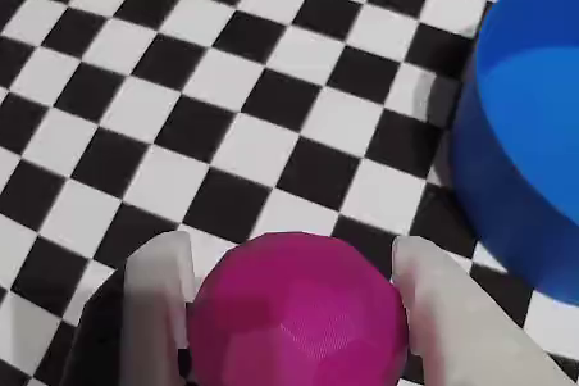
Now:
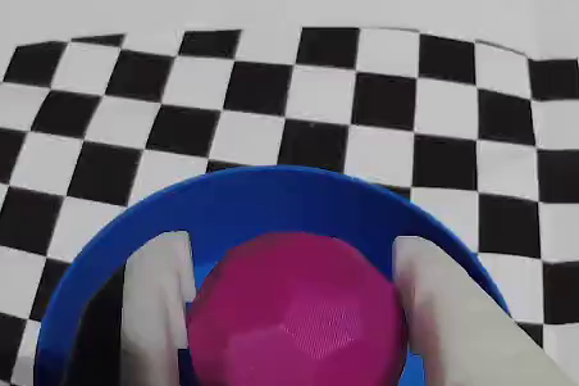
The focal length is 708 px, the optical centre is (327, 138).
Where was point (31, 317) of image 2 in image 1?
[405, 60]
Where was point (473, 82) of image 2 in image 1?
out of view
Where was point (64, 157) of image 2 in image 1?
out of view
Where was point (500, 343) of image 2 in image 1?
on the gripper
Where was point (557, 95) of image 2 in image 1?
out of view
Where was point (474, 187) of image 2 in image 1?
out of view
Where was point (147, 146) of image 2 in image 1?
out of view
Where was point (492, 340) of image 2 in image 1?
on the gripper
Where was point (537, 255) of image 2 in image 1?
out of view
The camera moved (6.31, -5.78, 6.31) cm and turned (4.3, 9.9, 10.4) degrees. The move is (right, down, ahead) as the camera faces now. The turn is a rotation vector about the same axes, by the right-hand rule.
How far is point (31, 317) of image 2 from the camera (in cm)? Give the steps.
In image 1: (405, 60)
Lens distortion: too large to triangulate
Estimated depth ≈ 17.1 cm
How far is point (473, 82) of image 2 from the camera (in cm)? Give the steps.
In image 1: out of view, so can't triangulate
Estimated depth ≈ 22.8 cm
